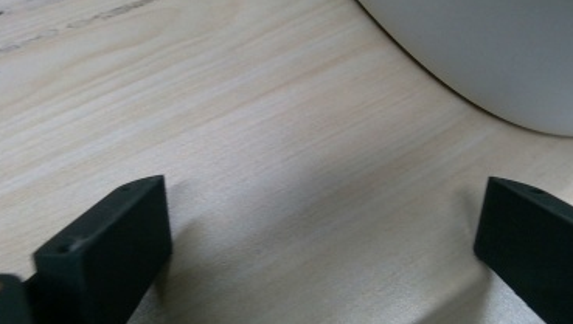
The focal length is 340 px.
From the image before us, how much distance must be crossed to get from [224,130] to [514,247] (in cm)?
9.5

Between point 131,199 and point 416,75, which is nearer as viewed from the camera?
point 131,199

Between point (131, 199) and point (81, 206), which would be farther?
point (81, 206)

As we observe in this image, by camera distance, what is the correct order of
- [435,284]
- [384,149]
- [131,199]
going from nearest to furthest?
[131,199] < [435,284] < [384,149]

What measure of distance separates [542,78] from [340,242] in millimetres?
79

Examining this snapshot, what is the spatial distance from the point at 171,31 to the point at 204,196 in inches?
3.18

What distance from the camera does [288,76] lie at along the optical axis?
0.14 metres

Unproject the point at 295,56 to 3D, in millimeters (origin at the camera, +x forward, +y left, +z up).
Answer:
(140, -4, 44)

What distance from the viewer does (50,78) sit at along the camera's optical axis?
139mm

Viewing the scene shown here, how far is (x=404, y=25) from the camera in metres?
0.13

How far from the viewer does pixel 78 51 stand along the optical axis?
0.14 metres

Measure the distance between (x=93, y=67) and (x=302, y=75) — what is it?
0.09m

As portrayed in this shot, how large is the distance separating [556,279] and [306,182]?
6.9 centimetres

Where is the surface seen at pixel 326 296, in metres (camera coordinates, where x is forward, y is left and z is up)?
(0.096, -0.012, -0.039)

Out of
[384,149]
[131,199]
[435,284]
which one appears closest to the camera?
[131,199]

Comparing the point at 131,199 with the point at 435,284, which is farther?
the point at 435,284

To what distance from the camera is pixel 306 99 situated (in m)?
0.13

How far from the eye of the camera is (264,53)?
141 millimetres

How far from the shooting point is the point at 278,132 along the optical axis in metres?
0.12

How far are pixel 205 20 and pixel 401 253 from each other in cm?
12.6

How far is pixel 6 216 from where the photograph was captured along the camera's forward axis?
0.11 meters

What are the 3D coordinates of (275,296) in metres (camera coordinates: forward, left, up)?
(0.097, 0.003, -0.039)

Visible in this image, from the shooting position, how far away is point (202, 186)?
11.4 centimetres
